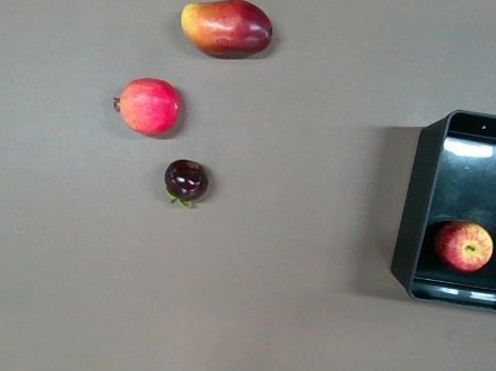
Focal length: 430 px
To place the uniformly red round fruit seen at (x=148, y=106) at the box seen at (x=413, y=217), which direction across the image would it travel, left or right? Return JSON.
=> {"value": "right"}
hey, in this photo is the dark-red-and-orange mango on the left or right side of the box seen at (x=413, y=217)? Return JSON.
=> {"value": "left"}
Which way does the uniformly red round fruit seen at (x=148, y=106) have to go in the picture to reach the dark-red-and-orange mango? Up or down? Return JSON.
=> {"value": "up"}
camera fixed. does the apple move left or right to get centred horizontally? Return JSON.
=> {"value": "left"}
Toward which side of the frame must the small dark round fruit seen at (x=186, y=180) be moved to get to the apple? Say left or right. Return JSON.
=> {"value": "right"}
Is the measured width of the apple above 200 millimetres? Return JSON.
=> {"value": false}
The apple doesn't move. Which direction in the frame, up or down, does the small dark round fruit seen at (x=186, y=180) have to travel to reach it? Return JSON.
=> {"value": "down"}
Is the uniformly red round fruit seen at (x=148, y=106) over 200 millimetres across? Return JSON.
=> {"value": false}
